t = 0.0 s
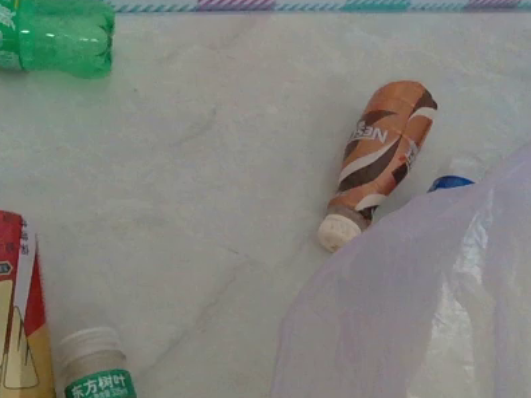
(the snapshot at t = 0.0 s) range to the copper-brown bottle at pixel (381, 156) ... 0.432 m
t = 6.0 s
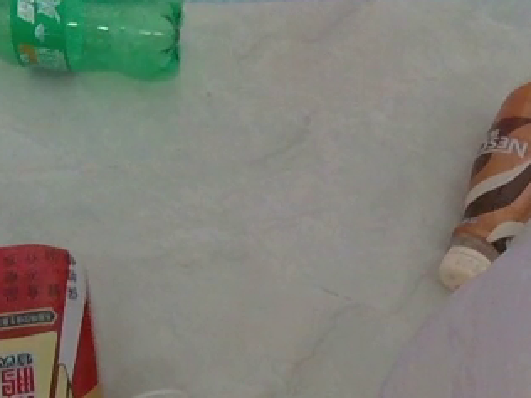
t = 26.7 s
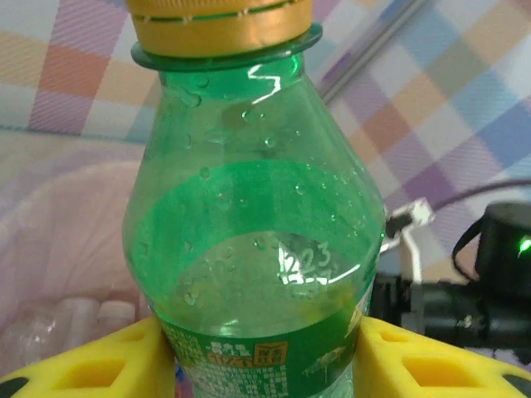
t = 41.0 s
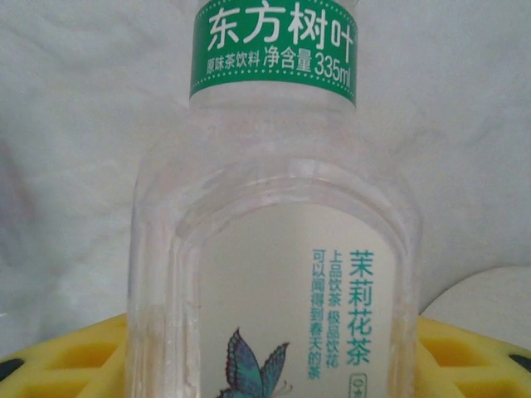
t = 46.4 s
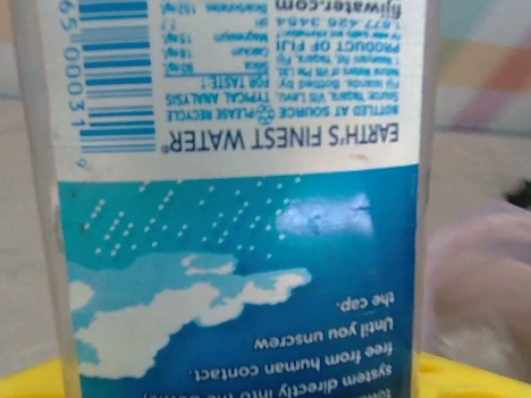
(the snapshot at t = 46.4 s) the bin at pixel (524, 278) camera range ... 0.357 m
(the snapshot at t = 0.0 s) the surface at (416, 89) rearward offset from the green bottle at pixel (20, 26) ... 0.066 m
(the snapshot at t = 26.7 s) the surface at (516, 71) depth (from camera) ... 0.646 m
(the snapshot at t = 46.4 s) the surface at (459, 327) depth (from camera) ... 0.334 m
